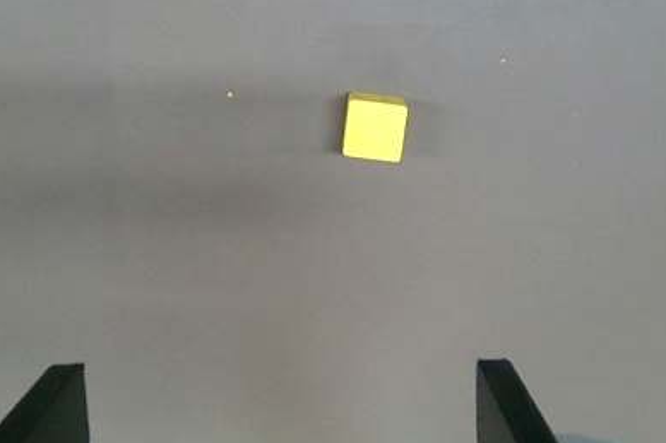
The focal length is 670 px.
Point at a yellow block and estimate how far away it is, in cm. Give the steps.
Pixel: (374, 122)
Endpoints: (371, 158), (379, 95)
Apparent size = sqrt((379 - 371)^2 + (158 - 95)^2) = 64 px
True size: about 5.4 cm
Depth = focal length * true size / apparent size = 670 * 5.4 / 64 = 56.5 cm
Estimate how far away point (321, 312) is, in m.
0.643
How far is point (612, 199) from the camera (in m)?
0.609
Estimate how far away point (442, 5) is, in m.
0.578
